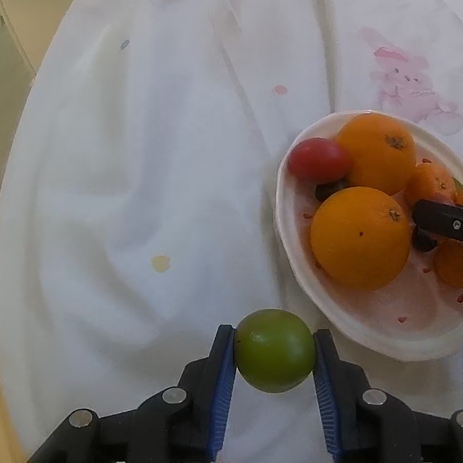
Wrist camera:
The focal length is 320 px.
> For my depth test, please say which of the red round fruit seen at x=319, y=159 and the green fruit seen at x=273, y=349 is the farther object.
It would be the red round fruit.
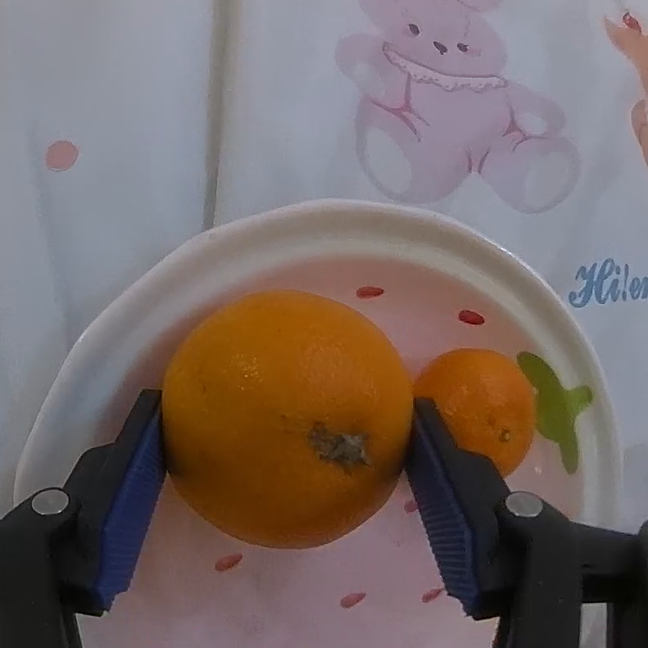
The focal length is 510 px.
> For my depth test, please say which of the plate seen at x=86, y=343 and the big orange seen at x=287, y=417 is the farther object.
It would be the plate.
